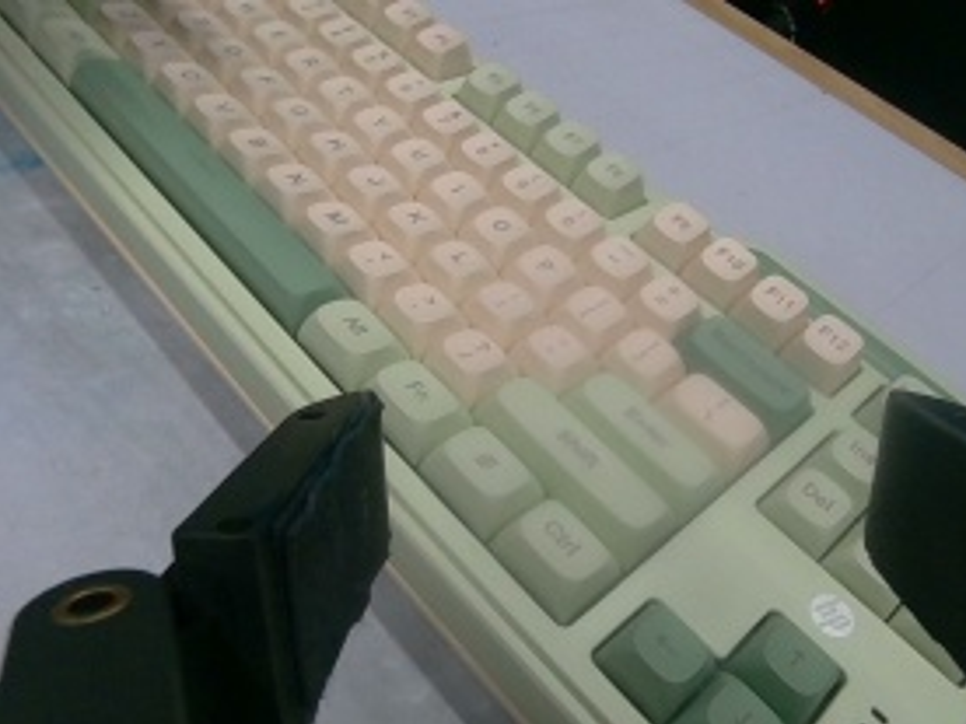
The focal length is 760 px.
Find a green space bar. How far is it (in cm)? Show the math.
Location: (257, 246)
Opposite edges: (180, 213), (228, 167)
Size in pixels = √((228 − 180)² + (213 − 167)²) = 66 px
Physical size ≈ 1.7 cm
Depth = focal length × physical size ÷ size in pixels = 760 × 1.7 ÷ 66 = 19.6 cm
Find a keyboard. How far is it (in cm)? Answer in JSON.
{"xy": [404, 236], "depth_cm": 20.3}
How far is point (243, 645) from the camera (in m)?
0.070
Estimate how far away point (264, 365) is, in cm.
17.5
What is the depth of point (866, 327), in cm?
22.8
